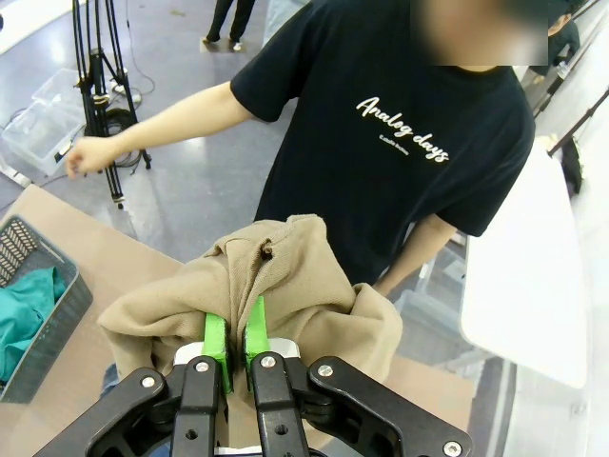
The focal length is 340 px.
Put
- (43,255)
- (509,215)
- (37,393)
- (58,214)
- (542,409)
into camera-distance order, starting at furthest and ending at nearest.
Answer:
(542,409)
(509,215)
(58,214)
(43,255)
(37,393)

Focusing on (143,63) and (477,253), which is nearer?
(477,253)

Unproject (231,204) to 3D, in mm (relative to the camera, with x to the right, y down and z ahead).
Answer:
(-387, -168, 1824)

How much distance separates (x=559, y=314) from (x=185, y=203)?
175.7 centimetres

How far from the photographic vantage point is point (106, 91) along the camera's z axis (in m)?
1.14

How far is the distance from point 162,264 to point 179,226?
1.08 m

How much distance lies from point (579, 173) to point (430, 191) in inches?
80.58

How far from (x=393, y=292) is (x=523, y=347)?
3.311ft

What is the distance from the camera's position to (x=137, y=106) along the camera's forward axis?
2026mm

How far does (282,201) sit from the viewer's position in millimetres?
671

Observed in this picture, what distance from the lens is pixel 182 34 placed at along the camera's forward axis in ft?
8.40

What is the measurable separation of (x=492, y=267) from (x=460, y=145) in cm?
62.1

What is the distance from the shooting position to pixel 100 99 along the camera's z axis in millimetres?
1114

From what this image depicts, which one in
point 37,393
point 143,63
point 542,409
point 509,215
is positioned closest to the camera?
point 37,393

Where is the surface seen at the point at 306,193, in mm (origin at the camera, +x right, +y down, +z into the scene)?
(5, -75, 616)

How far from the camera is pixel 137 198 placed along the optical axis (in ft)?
5.59

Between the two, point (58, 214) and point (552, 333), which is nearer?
point (58, 214)

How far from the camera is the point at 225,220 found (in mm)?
1766

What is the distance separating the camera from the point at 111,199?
65.41 inches

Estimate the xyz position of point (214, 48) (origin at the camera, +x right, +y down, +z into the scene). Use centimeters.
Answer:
(-74.7, -156.8, 253.7)

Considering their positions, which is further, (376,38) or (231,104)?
(231,104)

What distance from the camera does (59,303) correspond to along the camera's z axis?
458 mm

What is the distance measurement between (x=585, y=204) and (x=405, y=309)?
4.641 feet
